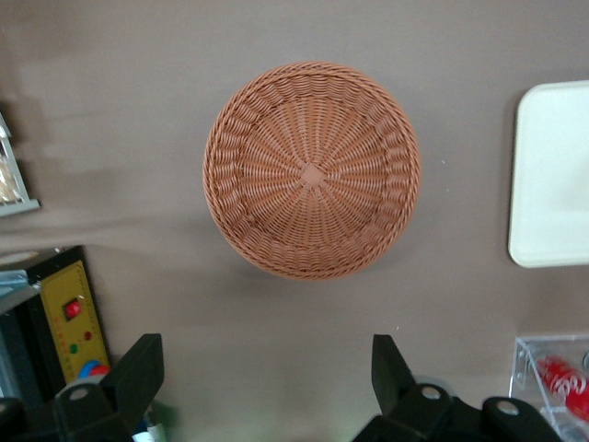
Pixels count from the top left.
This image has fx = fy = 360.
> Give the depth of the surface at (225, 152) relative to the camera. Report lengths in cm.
Looks like 49.8cm.
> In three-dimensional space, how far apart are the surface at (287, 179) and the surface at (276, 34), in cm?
I get 20.1cm.
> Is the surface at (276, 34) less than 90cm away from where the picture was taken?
Yes.
